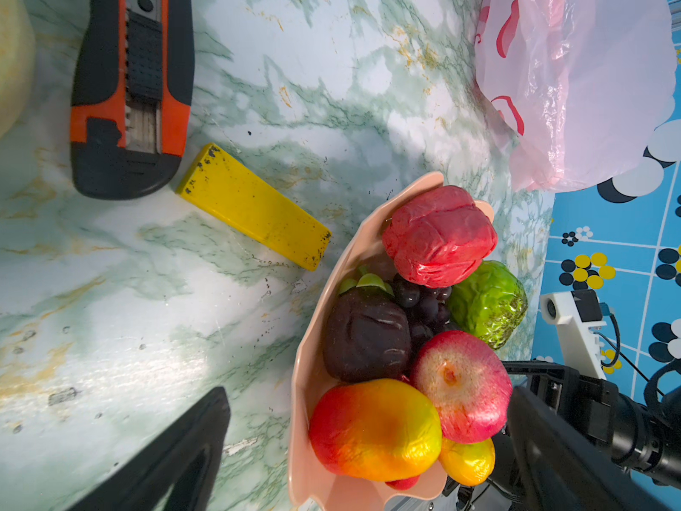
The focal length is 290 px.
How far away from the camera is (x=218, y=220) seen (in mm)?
171

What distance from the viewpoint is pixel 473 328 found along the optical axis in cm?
22.9

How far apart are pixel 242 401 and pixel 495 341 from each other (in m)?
0.199

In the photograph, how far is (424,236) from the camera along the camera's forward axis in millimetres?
171

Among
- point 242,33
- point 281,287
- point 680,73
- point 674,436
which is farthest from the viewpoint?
point 680,73

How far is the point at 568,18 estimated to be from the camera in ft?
0.720

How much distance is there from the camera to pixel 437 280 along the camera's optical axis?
0.602 ft

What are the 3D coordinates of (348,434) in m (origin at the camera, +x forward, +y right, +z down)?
(0.155, 0.005, 0.087)

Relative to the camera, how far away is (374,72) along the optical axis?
224 mm

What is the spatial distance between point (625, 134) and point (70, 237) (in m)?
0.492

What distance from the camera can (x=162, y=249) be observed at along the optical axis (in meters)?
0.157

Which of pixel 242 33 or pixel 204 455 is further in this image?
pixel 242 33

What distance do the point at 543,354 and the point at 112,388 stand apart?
79.6 centimetres

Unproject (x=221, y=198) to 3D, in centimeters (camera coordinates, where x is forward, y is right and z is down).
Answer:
(15.6, -6.2, -2.9)

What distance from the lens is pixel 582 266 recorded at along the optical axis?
600 mm

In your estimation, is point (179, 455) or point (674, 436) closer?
point (179, 455)

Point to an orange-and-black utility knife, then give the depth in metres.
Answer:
(130, 88), 0.124 metres

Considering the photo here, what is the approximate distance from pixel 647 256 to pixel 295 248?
72.8cm
